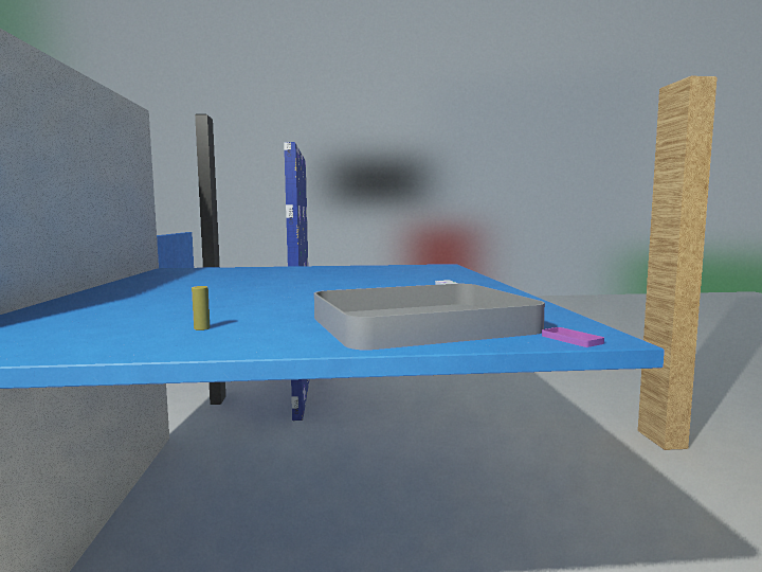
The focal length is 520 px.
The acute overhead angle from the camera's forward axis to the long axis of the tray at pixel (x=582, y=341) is 30°.
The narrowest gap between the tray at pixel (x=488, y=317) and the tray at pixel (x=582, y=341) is 0.01 m.
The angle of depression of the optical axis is 8°.
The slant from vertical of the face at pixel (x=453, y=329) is 0°.
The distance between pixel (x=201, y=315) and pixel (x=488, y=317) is 0.48 m.
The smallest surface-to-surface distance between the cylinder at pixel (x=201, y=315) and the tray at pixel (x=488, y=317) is 0.19 m.
